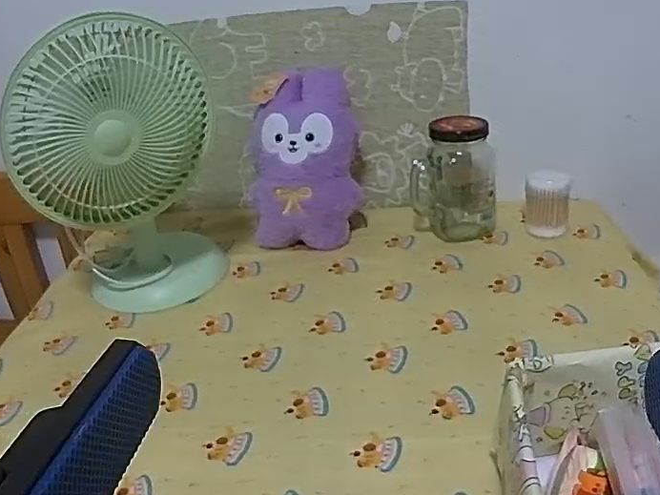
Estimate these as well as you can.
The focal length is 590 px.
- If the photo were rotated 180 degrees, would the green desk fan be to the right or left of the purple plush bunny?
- right
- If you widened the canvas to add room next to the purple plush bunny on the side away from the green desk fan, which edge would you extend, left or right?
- right
